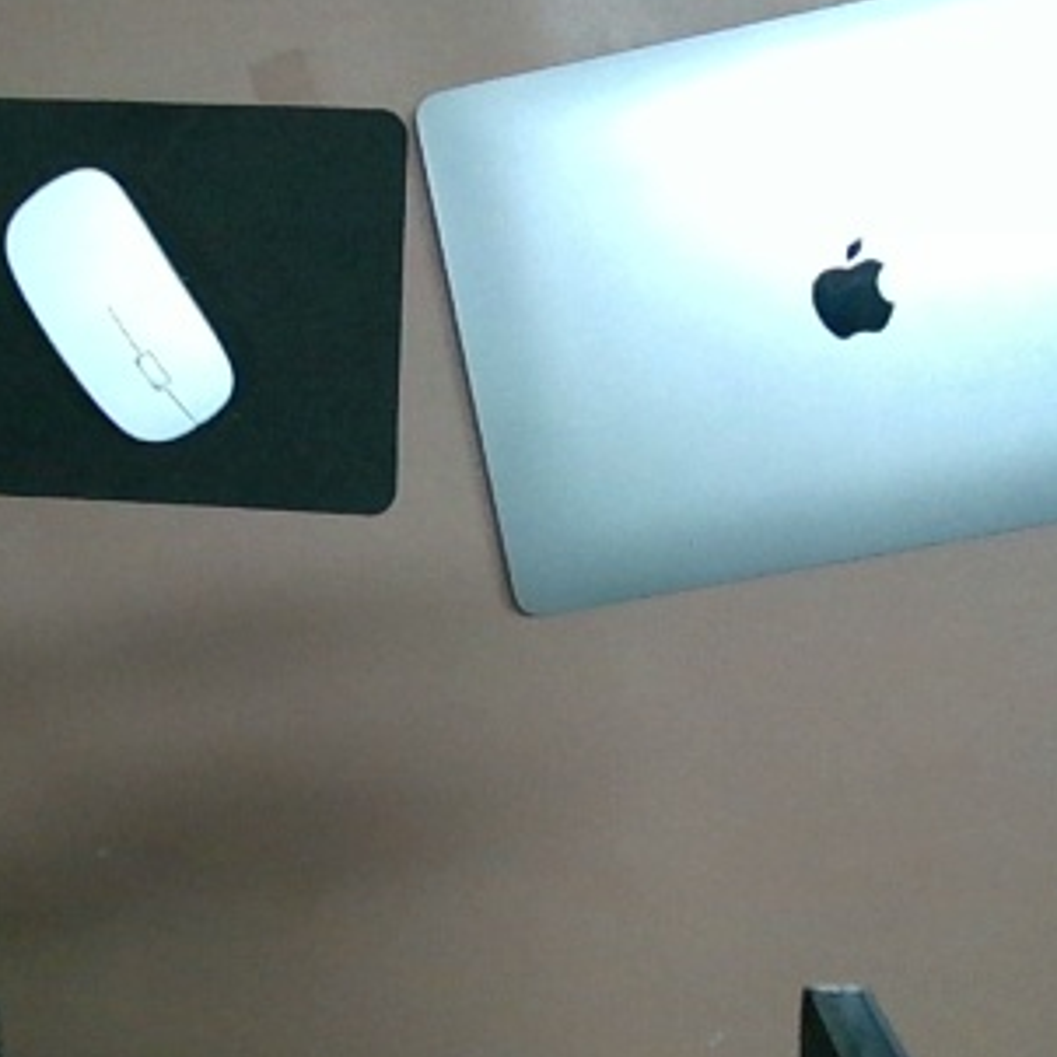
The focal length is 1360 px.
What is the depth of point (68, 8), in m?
0.538
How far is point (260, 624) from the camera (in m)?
0.572
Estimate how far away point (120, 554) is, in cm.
57.1
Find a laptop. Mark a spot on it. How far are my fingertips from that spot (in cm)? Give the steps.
Where the fingertips would meet: at (408, 1024), depth ~ 16.4 cm
Laptop: at (869, 278), depth ~ 52.6 cm
Forward = object depth - fingertip depth = 52.6 - 16.4 = 36.2 cm
Right of the fingertips ~ 15.6 cm
Down from the fingertips ~ -15.3 cm
Total distance = sqrt(forward**2 + right**2 + down**2) = sqrt(36.2**2 + 15.6**2 + (-15.3)**2) = 42.3 cm
